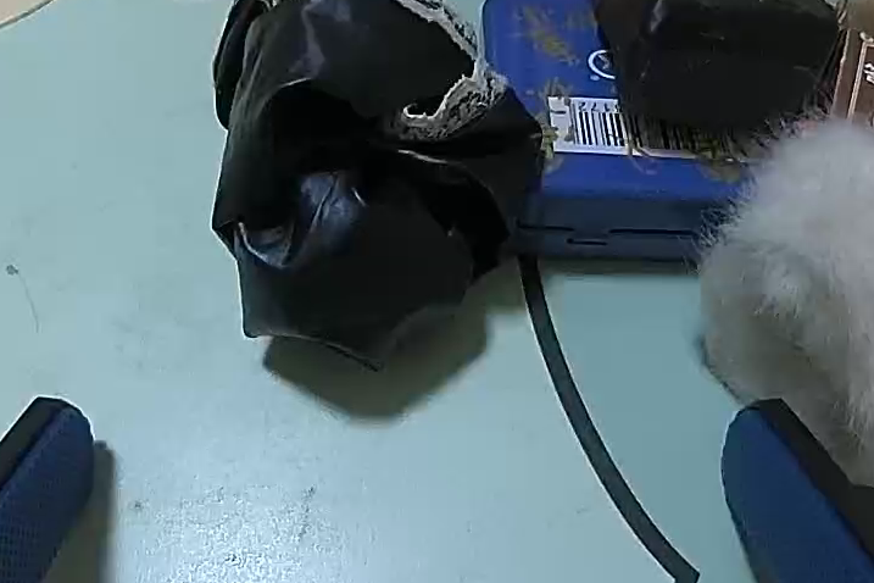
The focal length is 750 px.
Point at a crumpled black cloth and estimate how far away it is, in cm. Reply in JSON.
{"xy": [361, 134], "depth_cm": 11.0}
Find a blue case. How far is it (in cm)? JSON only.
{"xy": [556, 61], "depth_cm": 14.5}
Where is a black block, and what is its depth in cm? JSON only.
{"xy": [702, 0], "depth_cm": 11.7}
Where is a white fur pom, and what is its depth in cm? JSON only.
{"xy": [836, 281], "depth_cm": 8.7}
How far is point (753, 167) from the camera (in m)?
0.13
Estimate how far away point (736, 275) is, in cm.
9.8
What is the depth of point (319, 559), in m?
0.10
